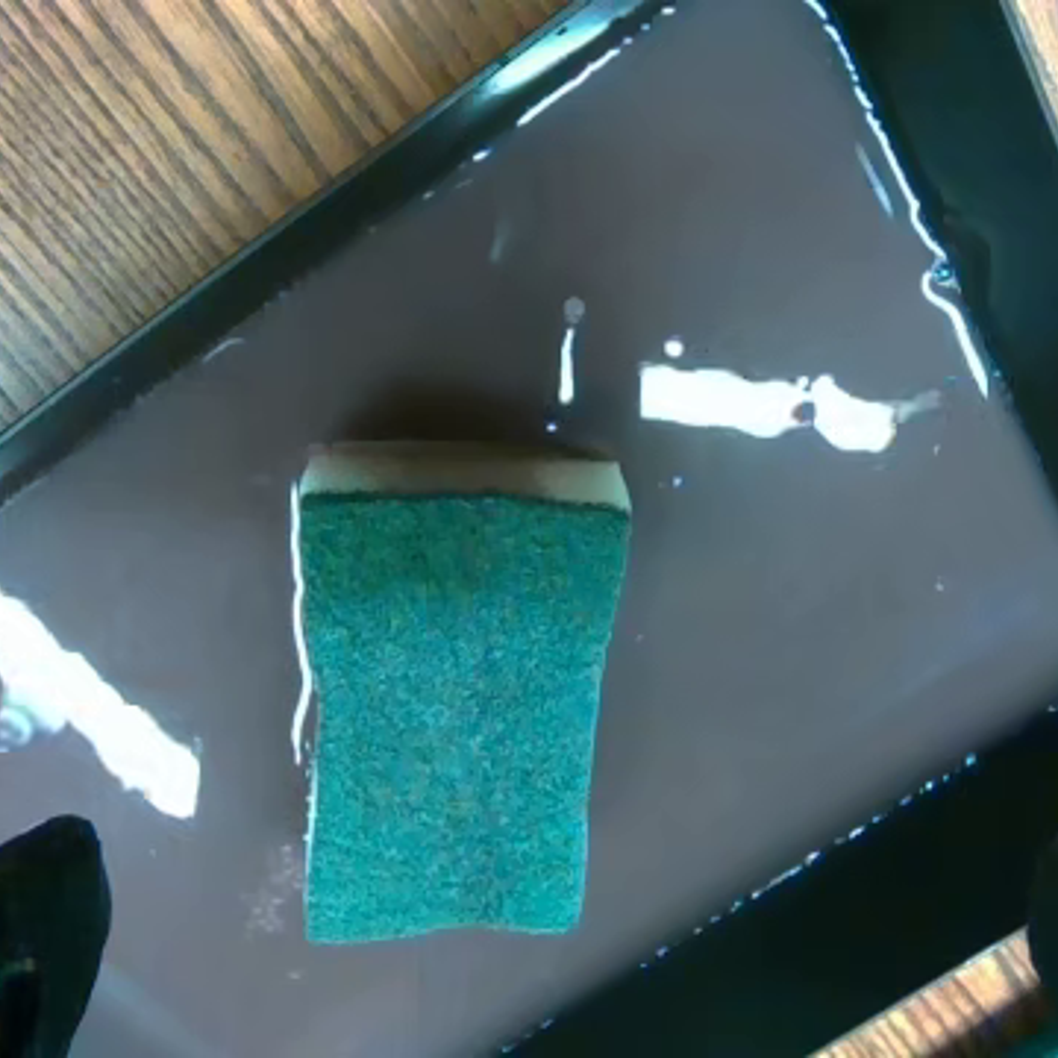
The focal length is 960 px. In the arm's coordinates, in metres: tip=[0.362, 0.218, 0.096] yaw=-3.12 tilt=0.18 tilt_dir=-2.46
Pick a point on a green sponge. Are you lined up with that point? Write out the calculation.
Green sponge: pixel (459, 539)
Going straight down, the gripper lands at: (506, 599)
Error right in the picture ≈ -0.008 m
Error up in the picture ≈ 0.010 m
Picture right, in the arm's axes = (cos(yaw), sin(yaw)) = (cos(-3.12), sin(-3.12)) = (-1.000, -0.022)
Picture up, in the arm's axes = (-sin(yaw), cos(yaw)) = (0.022, -1.000)
Move = error right * picture right + error up * picture up = -0.008 * (-1.000, -0.022) + 0.010 * (0.022, -1.000) = (0.008, -0.010) m
Target = tip + move = (0.362, 0.218) + (0.008, -0.010) = (0.370, 0.208) m
Distance to move = sqrt(0.008^2 + (-0.010)^2) = 0.013 m
Lined up (within 0.02 m)? 0.013 < 0.02, so yes
